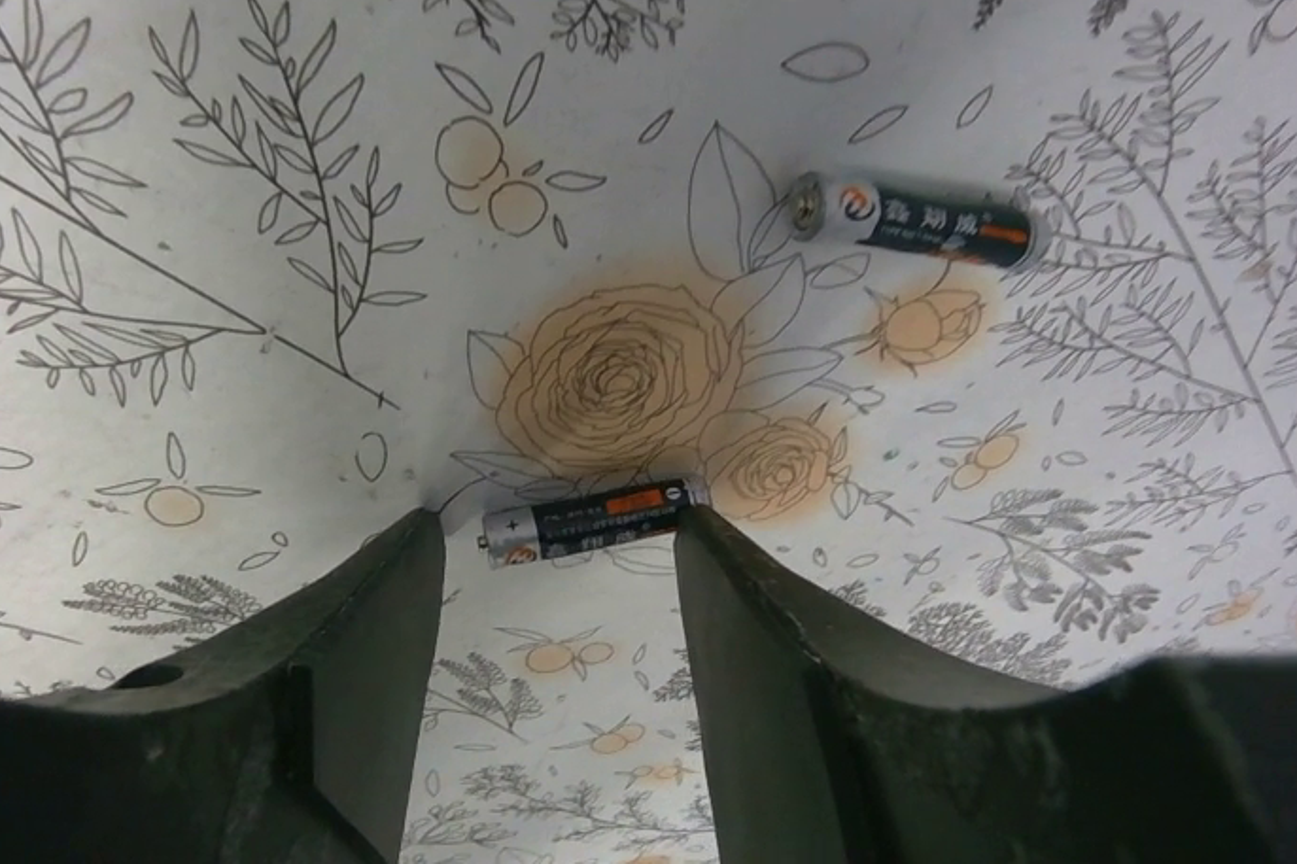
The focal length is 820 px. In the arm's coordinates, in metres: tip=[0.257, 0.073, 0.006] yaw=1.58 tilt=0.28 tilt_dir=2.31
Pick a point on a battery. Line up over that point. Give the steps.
Battery: pixel (596, 522)
Spot straight below the gripper: (555, 514)
Error right in the picture ≈ 0.008 m
Error up in the picture ≈ -0.002 m
Picture right, in the arm's axes = (cos(yaw), sin(yaw)) = (cos(1.58), sin(1.58)) = (-0.009, 1.000)
Picture up, in the arm's axes = (-sin(yaw), cos(yaw)) = (-1.000, -0.009)
Move = error right * picture right + error up * picture up = 0.008 * (-0.009, 1.000) + (-0.002) * (-1.000, -0.009) = (0.002, 0.008) m
Target = tip + move = (0.257, 0.073) + (0.002, 0.008) = (0.259, 0.081) m
Distance to move = sqrt(0.002^2 + 0.008^2) = 0.008 m
Already lined up (within 0.02 m)? 0.008 < 0.02, so yes
